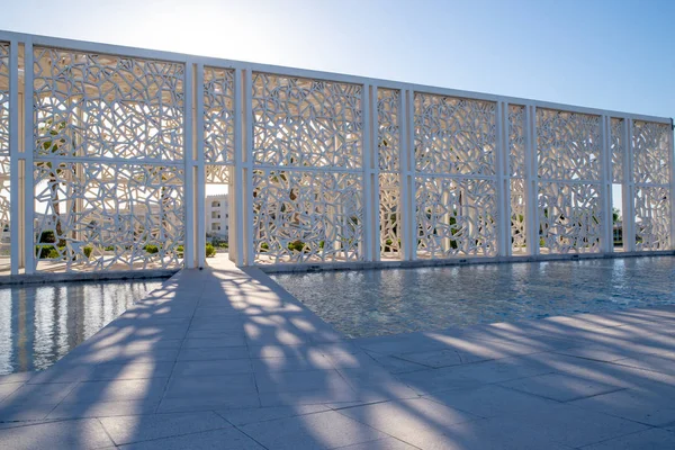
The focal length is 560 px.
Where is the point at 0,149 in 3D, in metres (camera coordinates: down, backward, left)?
(-1.71, -12.58, 7.60)

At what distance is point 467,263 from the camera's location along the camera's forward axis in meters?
15.7

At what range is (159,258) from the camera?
13219 mm

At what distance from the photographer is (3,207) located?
14.5 meters

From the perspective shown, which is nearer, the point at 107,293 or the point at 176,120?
the point at 107,293

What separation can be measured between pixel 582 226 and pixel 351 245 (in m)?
8.18

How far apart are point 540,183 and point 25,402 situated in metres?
16.6

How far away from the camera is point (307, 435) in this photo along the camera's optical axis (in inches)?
102

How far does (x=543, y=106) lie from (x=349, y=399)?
53.7ft

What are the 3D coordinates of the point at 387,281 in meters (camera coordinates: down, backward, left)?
(1.11, -10.88, -0.98)

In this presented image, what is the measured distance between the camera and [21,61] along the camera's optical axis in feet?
43.5

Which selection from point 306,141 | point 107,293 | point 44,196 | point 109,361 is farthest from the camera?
point 306,141

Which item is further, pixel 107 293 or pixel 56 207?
pixel 56 207

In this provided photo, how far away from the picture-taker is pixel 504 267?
14.4m

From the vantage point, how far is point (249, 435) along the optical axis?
258 centimetres

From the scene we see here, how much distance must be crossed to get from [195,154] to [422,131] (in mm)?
6446

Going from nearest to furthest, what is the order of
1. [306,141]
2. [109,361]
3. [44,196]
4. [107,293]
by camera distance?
[109,361] → [107,293] → [44,196] → [306,141]

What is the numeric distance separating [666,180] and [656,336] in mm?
18109

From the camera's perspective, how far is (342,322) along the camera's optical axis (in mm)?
6043

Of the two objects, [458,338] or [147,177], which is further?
[147,177]

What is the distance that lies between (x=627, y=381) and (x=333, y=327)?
2736 millimetres

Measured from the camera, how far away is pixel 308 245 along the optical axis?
14492 mm

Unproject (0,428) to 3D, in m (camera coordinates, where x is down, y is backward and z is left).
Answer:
(0.98, -2.70, 1.63)
